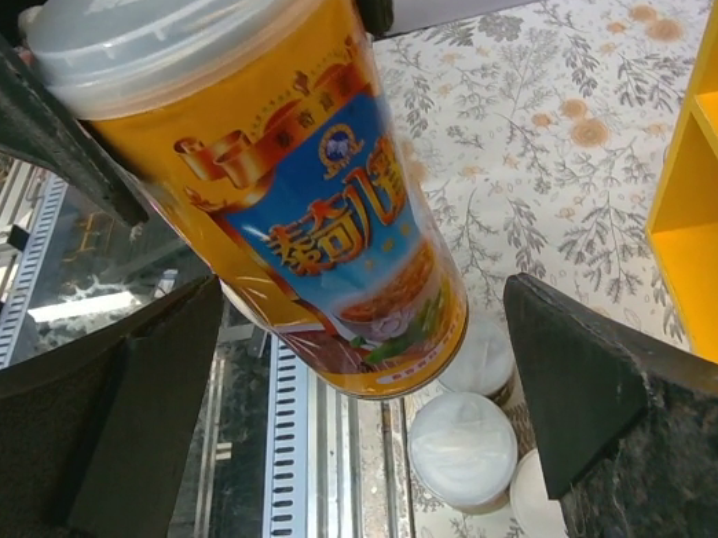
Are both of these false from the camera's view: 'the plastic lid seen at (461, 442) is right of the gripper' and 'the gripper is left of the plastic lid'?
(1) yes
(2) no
(2) no
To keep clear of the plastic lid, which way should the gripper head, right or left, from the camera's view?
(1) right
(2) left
(2) left
